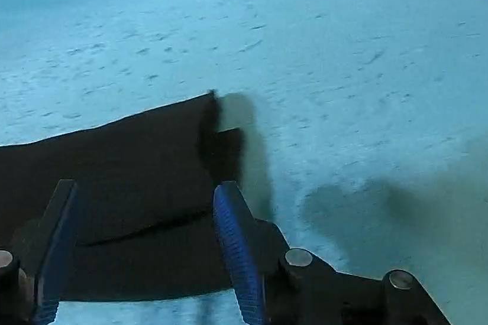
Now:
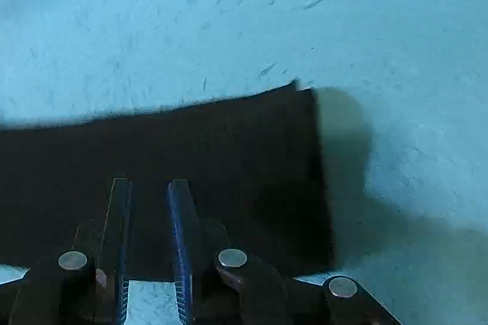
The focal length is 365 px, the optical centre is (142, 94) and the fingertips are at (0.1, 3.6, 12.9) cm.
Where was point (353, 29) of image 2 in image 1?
[283, 64]
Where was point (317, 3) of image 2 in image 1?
[254, 43]
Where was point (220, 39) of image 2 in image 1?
[163, 83]
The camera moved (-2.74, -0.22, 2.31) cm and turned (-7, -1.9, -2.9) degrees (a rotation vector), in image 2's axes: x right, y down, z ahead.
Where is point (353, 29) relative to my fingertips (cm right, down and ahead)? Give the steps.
In image 1: (283, 64)
Lens distortion: too large to triangulate
Depth by eye ≈ 20.6 cm
Right of the camera ≈ 13.7 cm
Down from the camera ≈ -4.2 cm
From the fingertips = (right, down, depth) - fingertips = (13.7, -4.2, 20.6) - (0.1, 3.6, 12.9) = (13.6, -7.8, 7.7) cm
Between the fingers? no
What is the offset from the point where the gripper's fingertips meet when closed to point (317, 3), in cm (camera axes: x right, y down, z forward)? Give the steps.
In image 1: (254, 43)
Lens distortion: too large to triangulate
Depth by eye ≈ 24.1 cm
Right of the camera ≈ 12.8 cm
Down from the camera ≈ -6.7 cm
From the fingertips = (right, down, depth) - fingertips = (12.8, -6.7, 24.1) - (0.1, 3.6, 12.9) = (12.7, -10.3, 11.2) cm
Between the fingers? no
